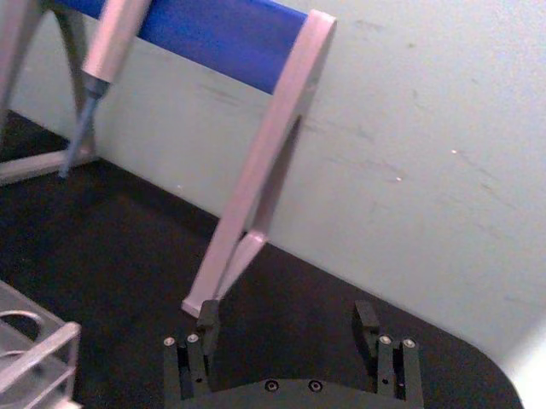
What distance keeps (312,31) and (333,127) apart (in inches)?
5.78

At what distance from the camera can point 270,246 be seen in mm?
453

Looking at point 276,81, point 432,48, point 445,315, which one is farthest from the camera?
point 445,315

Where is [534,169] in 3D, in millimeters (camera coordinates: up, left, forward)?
(37, -270, 341)

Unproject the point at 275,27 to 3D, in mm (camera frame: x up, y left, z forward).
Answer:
(140, -4, 264)

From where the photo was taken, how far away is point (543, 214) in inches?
13.85

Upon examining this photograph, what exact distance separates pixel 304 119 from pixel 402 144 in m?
0.128

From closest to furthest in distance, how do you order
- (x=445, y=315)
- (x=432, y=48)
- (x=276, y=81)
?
(x=276, y=81) < (x=432, y=48) < (x=445, y=315)

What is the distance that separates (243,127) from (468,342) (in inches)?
15.59

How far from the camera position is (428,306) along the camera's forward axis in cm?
42.3

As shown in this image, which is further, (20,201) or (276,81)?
(20,201)

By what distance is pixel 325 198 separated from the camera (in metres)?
0.419

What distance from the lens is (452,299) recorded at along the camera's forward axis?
1.345 feet

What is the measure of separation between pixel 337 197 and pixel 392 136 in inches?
3.72

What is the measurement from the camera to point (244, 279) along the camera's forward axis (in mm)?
378

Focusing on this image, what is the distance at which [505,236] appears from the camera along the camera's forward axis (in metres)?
0.370

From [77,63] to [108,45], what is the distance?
161 millimetres

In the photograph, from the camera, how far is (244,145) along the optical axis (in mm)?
436

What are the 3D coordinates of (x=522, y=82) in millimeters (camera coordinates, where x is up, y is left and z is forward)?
(119, -243, 321)

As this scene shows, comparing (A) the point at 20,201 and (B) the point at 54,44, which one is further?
(B) the point at 54,44

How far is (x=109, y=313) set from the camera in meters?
0.284

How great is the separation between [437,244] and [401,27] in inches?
9.53

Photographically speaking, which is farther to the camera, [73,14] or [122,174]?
[122,174]
